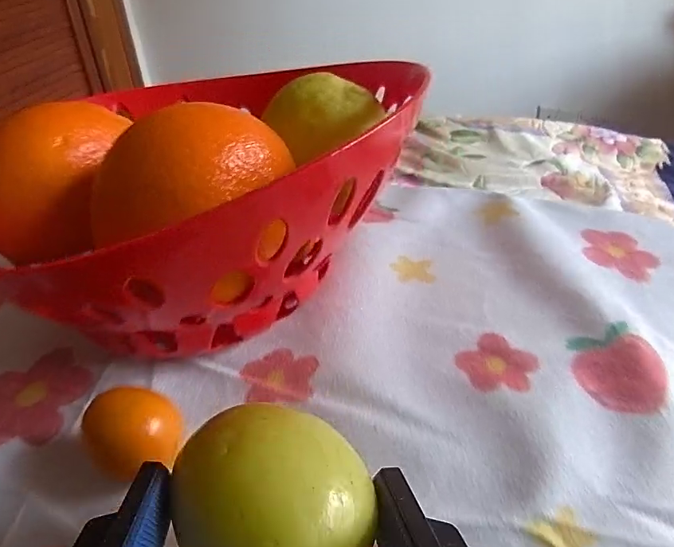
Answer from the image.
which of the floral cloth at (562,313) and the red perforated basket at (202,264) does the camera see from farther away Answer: The floral cloth is further.
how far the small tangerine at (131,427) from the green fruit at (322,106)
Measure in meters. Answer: roughly 0.145 meters
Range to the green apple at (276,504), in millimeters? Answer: About 88 millimeters.
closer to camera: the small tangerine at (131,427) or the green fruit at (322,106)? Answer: The small tangerine, by the look of it.
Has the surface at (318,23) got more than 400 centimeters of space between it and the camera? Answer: no
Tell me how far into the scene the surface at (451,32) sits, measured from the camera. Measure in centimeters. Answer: The camera is 180.3 centimeters from the surface at (451,32).
